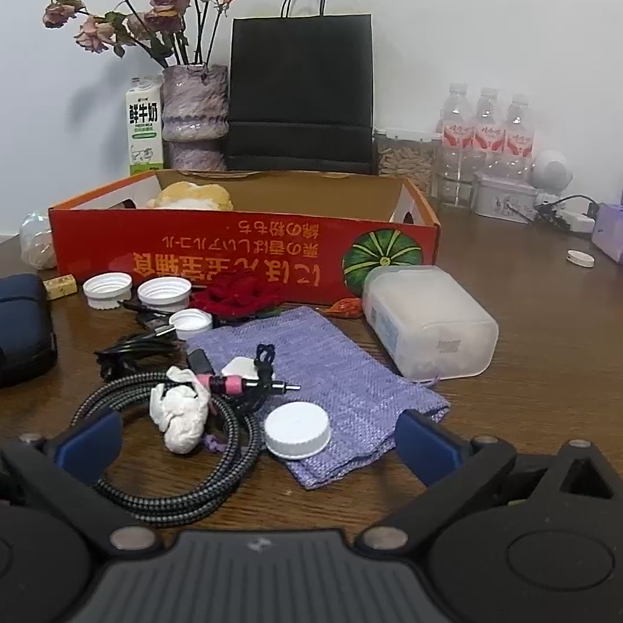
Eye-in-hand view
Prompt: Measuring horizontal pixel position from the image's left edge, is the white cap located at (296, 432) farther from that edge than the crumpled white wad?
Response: Yes

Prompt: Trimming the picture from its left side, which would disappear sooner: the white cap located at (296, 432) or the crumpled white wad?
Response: The crumpled white wad

